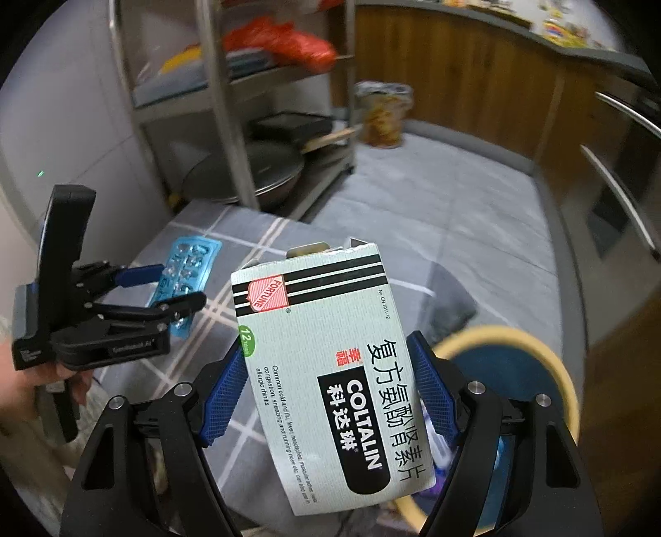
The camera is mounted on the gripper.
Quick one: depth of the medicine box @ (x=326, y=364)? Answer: approximately 3.8 inches
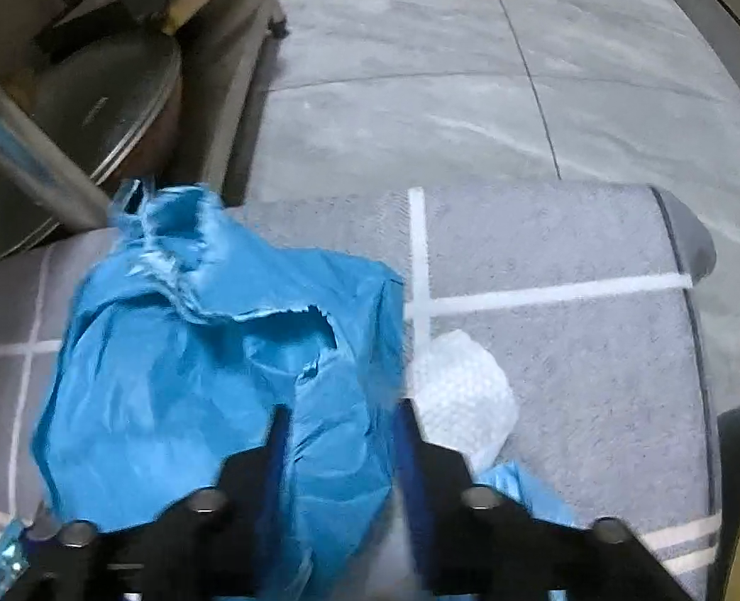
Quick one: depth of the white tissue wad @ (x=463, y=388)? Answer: approximately 6.9 inches
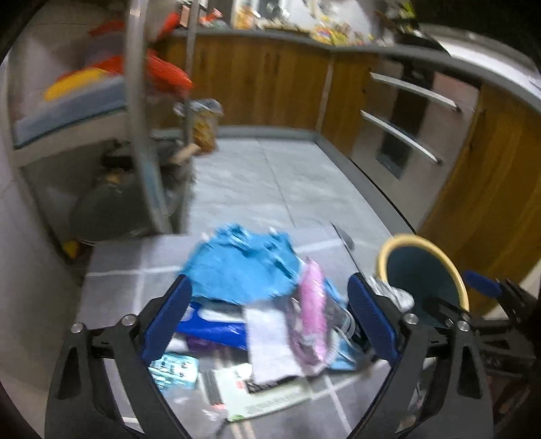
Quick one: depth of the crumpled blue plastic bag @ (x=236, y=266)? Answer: approximately 10.1 inches
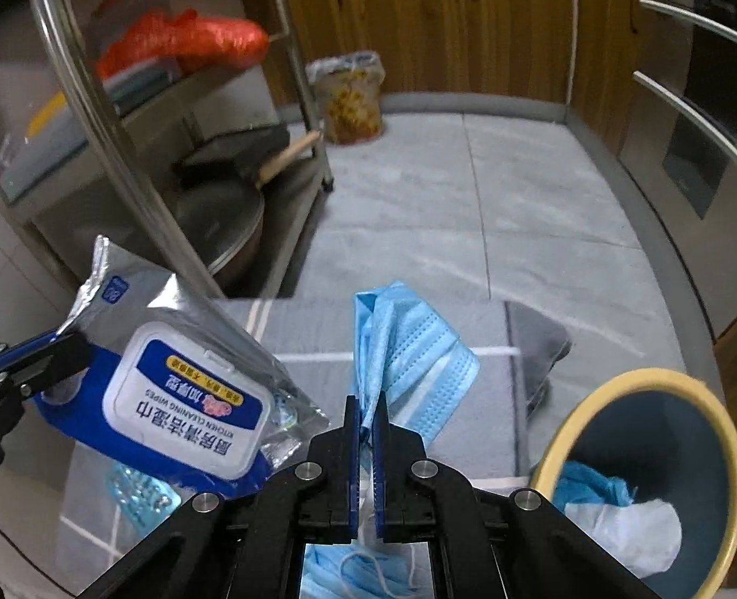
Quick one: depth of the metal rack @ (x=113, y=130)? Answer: approximately 8.1 inches
